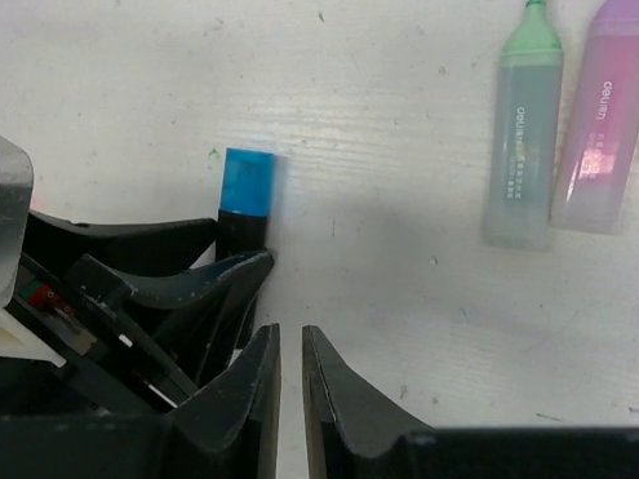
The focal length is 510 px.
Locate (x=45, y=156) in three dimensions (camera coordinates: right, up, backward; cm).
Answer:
(-18.2, 5.5, -32.9)

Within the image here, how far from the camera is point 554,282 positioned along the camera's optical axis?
216 millimetres

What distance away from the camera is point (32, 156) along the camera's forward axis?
1.098ft

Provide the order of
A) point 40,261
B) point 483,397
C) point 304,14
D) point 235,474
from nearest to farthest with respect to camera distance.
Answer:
point 235,474 < point 40,261 < point 483,397 < point 304,14

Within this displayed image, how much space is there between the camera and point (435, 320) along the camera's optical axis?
236mm

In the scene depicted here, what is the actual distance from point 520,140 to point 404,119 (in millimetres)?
53

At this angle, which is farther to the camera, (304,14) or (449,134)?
(304,14)

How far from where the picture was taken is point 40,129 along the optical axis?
1.082 ft

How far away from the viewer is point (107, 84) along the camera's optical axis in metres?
0.30

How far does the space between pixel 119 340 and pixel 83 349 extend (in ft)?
0.06

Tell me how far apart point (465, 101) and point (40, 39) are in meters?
0.27

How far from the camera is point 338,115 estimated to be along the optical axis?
248 mm

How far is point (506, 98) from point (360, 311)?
0.377 ft

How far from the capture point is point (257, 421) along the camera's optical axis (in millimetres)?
88

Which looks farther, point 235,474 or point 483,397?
point 483,397

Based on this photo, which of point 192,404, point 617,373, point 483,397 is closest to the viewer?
point 192,404

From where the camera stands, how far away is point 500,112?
0.21 m

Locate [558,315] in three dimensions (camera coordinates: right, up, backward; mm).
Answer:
(100, -32, -216)

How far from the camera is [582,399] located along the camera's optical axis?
0.21 m

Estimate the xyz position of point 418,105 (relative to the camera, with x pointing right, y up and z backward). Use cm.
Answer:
(4.5, 6.0, -23.3)

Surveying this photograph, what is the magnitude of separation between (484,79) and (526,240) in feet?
0.23

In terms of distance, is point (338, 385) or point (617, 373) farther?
point (617, 373)

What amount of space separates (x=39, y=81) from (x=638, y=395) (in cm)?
37.5
